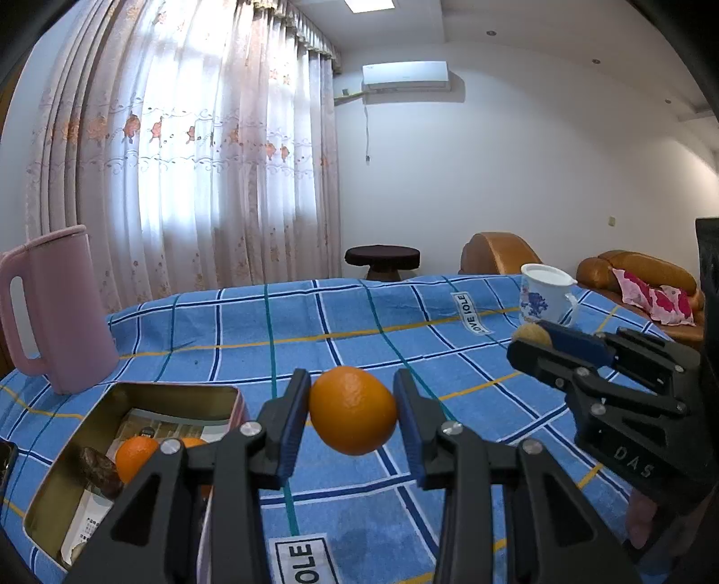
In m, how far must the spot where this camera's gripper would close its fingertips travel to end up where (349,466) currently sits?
0.10

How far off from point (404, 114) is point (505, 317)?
2460mm

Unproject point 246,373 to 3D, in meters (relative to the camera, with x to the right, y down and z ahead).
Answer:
(-0.124, 0.078, 0.302)

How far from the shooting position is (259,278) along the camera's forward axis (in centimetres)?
153.9

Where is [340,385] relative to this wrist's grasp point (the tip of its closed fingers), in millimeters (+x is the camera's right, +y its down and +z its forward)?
(-4, -4, -26)

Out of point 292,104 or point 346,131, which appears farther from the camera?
point 346,131

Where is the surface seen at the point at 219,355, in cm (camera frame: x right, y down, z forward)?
(-17.7, 6.4, 33.4)

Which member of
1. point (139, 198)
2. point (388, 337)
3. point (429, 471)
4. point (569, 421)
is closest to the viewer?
point (429, 471)

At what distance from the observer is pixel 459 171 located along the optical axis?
2.13 metres

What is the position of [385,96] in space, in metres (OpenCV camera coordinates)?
(0.323, -2.020, 2.050)

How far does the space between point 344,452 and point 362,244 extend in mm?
2577

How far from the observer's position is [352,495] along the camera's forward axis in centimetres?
15.9

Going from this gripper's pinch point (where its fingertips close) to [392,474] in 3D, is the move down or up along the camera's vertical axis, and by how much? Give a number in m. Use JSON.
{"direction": "down", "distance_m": 0.088}

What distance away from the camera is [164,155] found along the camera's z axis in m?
0.84

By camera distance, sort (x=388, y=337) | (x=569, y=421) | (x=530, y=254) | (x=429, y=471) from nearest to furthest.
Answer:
(x=429, y=471) → (x=569, y=421) → (x=388, y=337) → (x=530, y=254)

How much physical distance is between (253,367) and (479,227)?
245.1cm

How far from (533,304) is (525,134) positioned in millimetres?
2515

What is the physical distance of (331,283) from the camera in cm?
43.1

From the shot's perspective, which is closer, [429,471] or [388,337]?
[429,471]

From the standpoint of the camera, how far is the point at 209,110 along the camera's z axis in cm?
96.3

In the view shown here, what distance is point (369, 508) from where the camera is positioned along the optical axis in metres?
0.15

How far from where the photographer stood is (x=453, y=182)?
7.151ft

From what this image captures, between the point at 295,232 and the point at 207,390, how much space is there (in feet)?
6.33

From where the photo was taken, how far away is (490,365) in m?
0.30

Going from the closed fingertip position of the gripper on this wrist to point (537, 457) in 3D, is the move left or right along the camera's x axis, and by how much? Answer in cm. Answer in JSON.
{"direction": "right", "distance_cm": 5.4}

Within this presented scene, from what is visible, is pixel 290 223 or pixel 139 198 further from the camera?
pixel 290 223

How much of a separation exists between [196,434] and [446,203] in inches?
99.43
